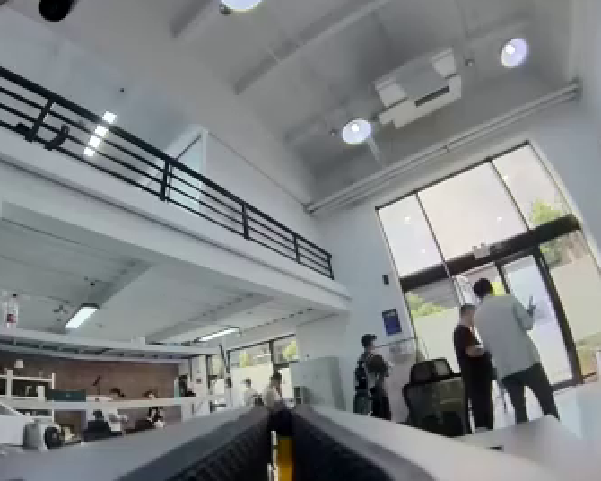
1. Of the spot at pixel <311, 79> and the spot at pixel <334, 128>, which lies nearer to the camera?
the spot at pixel <311, 79>
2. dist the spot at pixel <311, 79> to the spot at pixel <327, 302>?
3.91 m
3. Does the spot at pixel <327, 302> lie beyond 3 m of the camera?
yep
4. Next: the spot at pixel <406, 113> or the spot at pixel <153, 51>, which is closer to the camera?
the spot at pixel <153, 51>
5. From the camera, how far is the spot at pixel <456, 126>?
4.79 m
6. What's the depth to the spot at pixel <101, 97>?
3.91 m
